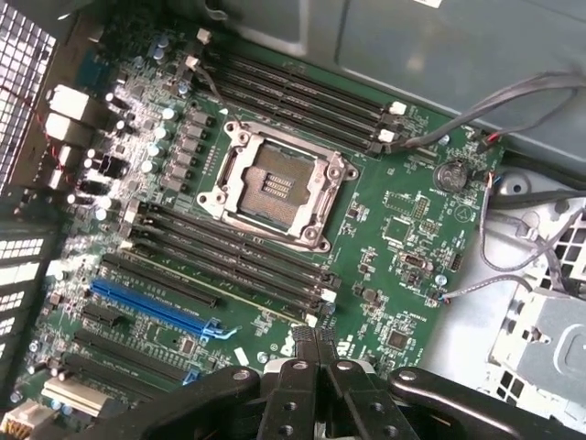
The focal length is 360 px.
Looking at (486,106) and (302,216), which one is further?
(302,216)

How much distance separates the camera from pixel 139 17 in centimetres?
26.8

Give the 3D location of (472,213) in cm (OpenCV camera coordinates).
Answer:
(13.0, -0.8, 25.8)

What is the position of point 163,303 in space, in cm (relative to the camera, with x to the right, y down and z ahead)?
(-9.6, 5.9, 26.9)

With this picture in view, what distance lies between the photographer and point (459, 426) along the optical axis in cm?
8.6

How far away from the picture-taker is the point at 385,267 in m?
0.261

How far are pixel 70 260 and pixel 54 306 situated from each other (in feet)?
0.121

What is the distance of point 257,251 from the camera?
262mm

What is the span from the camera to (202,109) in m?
0.266

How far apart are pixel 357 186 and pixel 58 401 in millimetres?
272

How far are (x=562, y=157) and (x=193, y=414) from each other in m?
0.290

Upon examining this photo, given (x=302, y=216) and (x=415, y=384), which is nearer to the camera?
(x=415, y=384)

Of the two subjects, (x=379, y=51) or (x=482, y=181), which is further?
(x=482, y=181)

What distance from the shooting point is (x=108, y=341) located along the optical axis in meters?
0.269

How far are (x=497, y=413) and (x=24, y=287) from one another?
300mm

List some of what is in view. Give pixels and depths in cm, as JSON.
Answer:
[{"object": "green motherboard", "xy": [403, 238], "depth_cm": 26.1}, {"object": "empty CPU socket", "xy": [276, 183], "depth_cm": 26.2}]

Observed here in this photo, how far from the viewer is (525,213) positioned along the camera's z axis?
0.273 metres

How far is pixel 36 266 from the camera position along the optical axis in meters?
0.263
